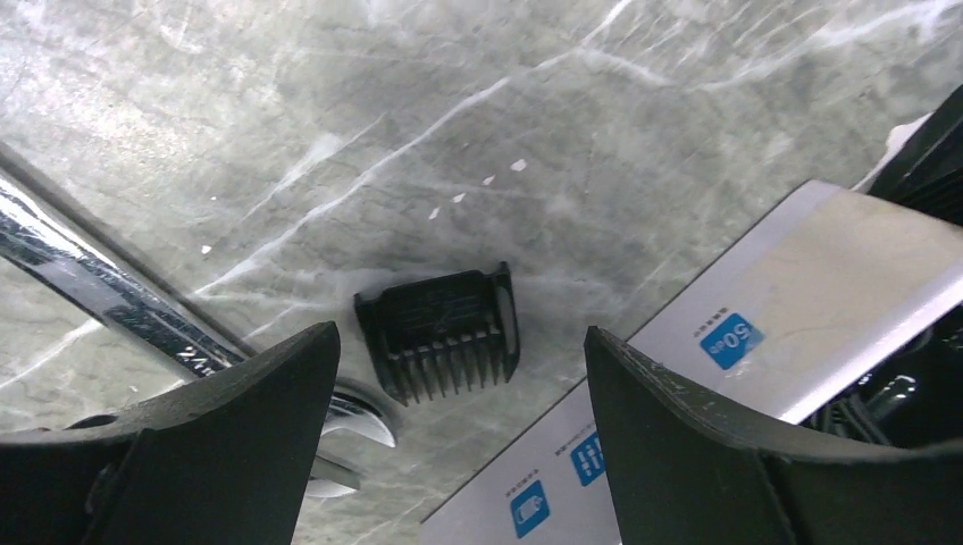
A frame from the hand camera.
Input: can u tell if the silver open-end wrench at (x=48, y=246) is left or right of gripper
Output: left
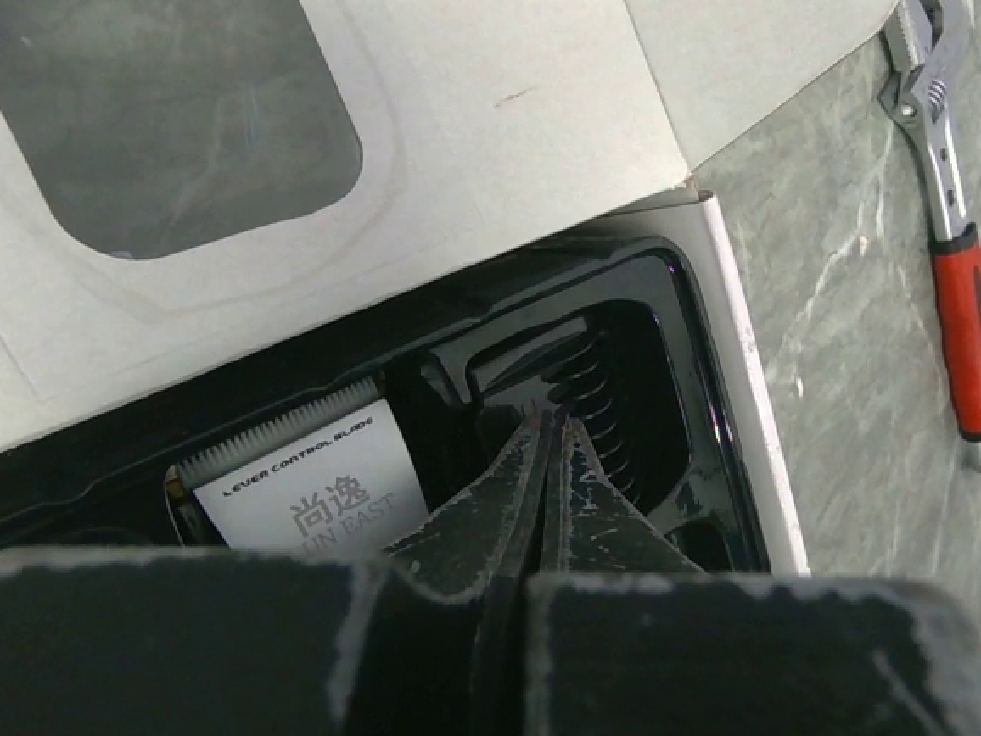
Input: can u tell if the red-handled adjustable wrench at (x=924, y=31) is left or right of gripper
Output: right
